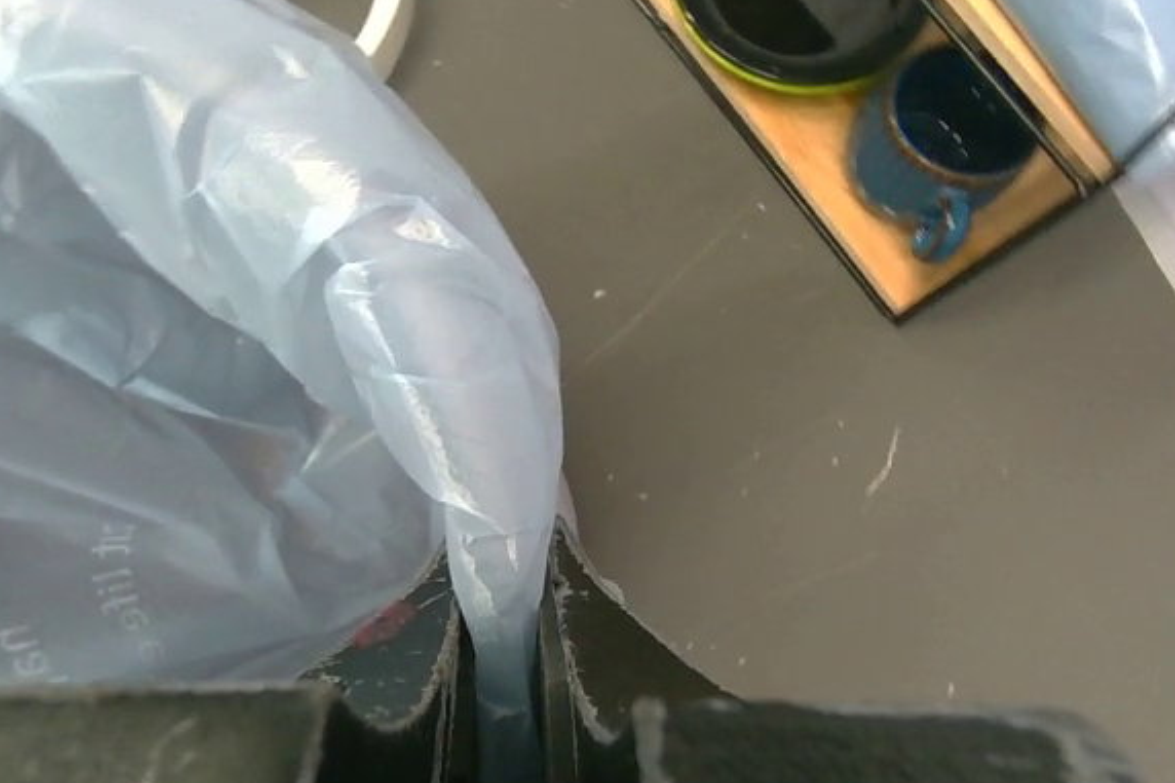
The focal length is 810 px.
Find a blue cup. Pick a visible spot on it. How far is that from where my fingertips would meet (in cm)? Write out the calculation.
Where the fingertips would meet: at (515, 535), depth ≈ 14.9 cm
Blue cup: at (939, 142), depth ≈ 39.6 cm
Forward = object depth − fingertip depth = 39.6 − 14.9 = 24.7 cm
Right of the fingertips ≈ 20.4 cm
Down from the fingertips ≈ -16.1 cm
Total distance = √(forward² + right² + down²) = √(24.7² + 20.4² + (-16.1)²) = 35.9 cm
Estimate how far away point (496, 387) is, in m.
0.112
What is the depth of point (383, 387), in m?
0.111
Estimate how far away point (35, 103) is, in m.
0.130
